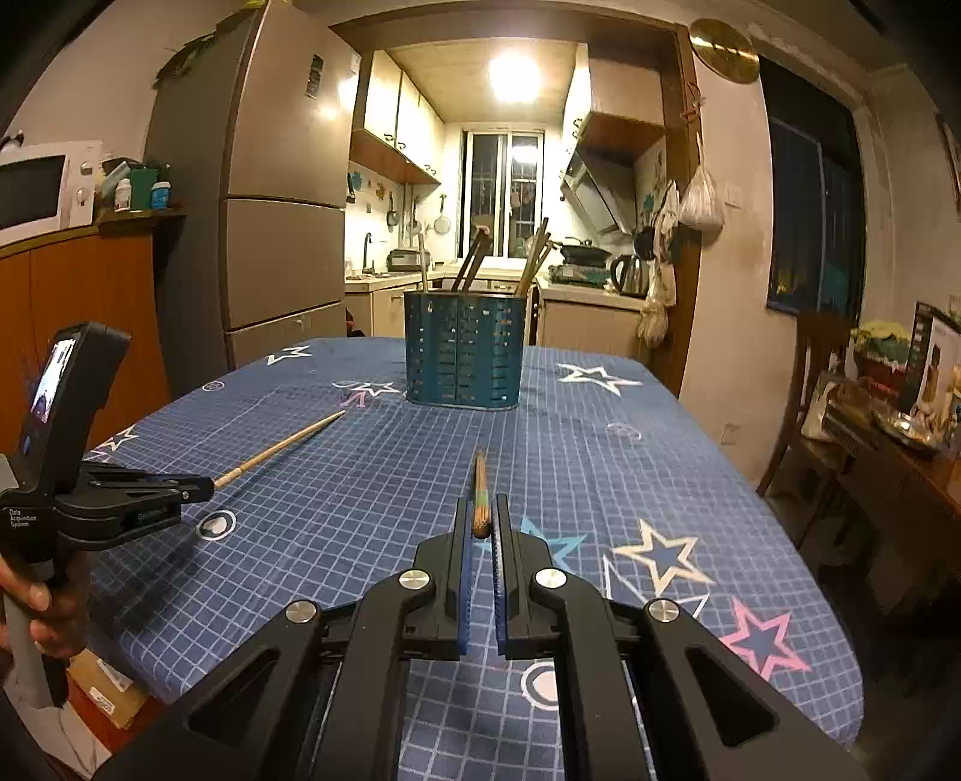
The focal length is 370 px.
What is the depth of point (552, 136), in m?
2.745
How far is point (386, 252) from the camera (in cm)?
295.2
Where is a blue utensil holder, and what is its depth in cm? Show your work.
Position in the image: (465, 340)
Endpoints: (406, 346), (521, 353)
Size in the image = √((521 − 406)² + (353 − 346)²) = 115 px
Real size ≈ 14.5 cm
Distance = focal length × real size ÷ size in the image = 370 × 14.5 ÷ 115 = 46.7 cm
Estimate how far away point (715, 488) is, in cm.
29.5
